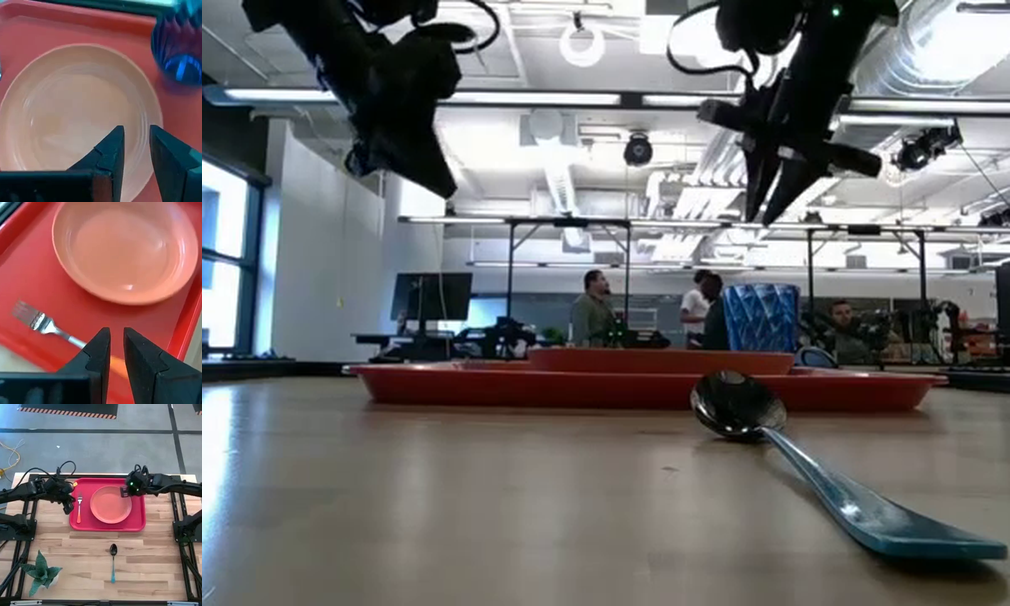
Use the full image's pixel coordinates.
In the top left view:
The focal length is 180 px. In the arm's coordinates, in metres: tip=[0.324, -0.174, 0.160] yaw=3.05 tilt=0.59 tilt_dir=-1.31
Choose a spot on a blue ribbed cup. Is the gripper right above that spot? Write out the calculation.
Blue ribbed cup: pixel (201, 46)
Going straight down, the gripper lands at: (154, 134)
Offset right in the image ≈ 0.064 m
Offset up in the image ≈ 0.108 m
Image right, in the arm's axes = (cos(yaw), sin(yaw)) = (cos(3.05), sin(3.05)) = (-0.996, 0.091)
Image up, in the arm's axes = (-sin(yaw), cos(yaw)) = (-0.091, -0.996)
Move = offset right * image right + offset up * image up = 0.064 * (-0.996, 0.091) + 0.108 * (-0.091, -0.996) = (-0.074, -0.102) m
Goal = tip + move = (0.324, -0.174) + (-0.074, -0.102) = (0.250, -0.276) m
Distance to move = sqrt((-0.074)^2 + (-0.102)^2) = 0.126 m
Lined up (within 0.02 m)? 0.126 >= 0.02, so no
